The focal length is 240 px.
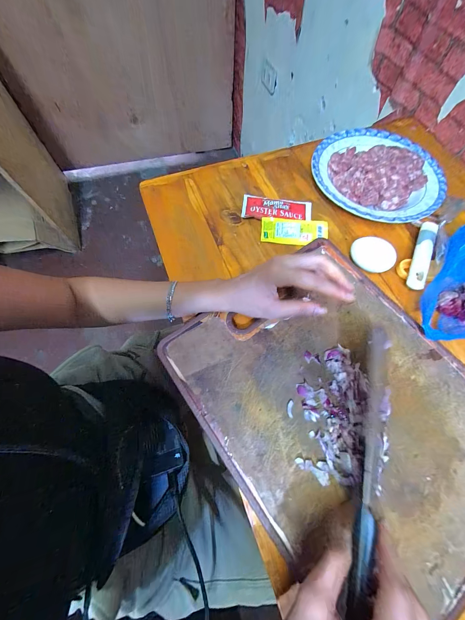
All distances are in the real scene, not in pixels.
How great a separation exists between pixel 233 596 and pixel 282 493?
0.318 m

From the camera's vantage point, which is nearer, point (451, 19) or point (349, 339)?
point (349, 339)

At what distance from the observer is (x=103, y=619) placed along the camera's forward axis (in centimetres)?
30.3

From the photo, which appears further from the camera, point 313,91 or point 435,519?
point 313,91

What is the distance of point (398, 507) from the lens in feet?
0.783

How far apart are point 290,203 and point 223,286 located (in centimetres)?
22.3

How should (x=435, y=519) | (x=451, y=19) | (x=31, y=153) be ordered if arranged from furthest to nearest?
(x=31, y=153) → (x=451, y=19) → (x=435, y=519)

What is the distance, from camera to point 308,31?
2.254 ft

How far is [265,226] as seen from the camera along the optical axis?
38.0cm

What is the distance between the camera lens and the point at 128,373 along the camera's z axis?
1.426 feet

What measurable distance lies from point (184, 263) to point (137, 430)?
262 millimetres

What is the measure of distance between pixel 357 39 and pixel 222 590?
1.175 meters

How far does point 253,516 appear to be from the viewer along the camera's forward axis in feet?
0.814

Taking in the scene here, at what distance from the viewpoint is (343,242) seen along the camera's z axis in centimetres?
38.1

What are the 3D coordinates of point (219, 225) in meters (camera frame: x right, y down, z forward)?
(-0.021, -0.139, 0.388)

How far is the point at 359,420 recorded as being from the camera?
0.259 metres

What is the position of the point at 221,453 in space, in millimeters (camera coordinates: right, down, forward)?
(-12, 154, 255)

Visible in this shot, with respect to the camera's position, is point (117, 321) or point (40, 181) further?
point (40, 181)

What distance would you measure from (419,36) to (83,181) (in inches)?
61.63

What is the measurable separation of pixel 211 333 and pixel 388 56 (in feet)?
2.286

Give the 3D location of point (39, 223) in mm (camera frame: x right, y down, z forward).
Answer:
(-871, -387, 1065)

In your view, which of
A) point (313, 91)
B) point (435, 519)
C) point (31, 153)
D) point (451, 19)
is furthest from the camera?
point (31, 153)

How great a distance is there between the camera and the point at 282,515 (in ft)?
0.776
